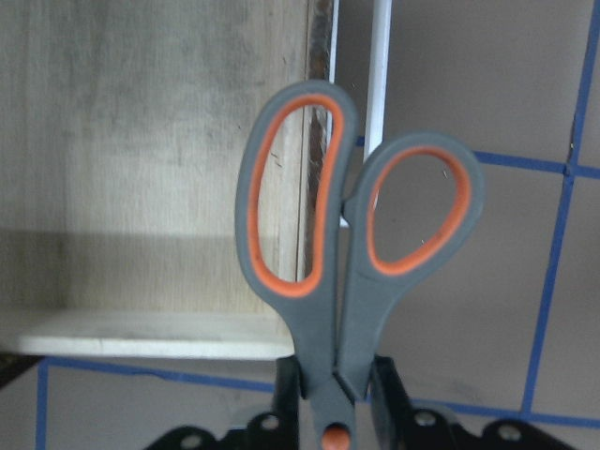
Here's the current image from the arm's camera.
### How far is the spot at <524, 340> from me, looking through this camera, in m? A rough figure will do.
0.43

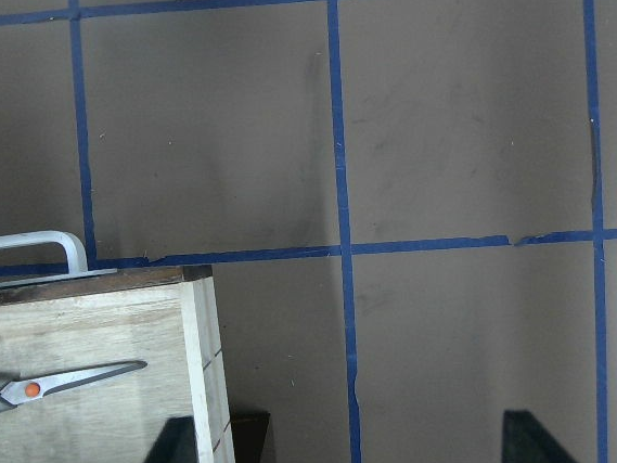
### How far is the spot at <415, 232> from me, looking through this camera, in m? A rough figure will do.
0.48

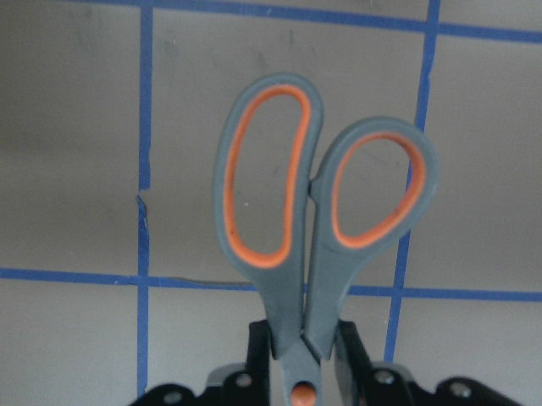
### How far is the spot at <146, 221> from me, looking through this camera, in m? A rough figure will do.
0.36

